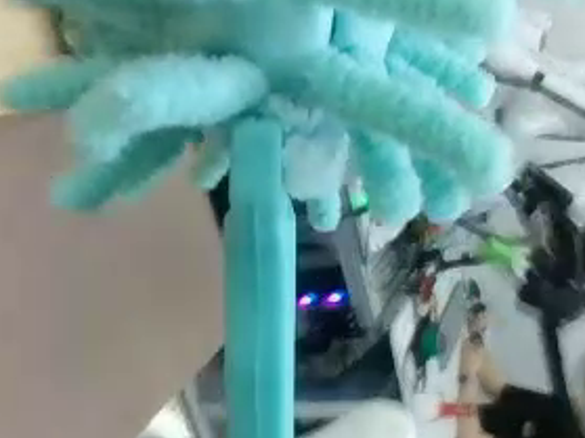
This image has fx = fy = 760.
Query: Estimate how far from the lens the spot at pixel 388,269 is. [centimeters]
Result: 215.2
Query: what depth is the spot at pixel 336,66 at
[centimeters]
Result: 10.4
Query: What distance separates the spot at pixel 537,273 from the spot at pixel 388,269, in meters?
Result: 1.557
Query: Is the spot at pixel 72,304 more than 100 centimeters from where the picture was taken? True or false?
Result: false
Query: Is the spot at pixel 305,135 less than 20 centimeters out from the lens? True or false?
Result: true
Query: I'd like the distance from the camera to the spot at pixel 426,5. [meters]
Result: 0.100
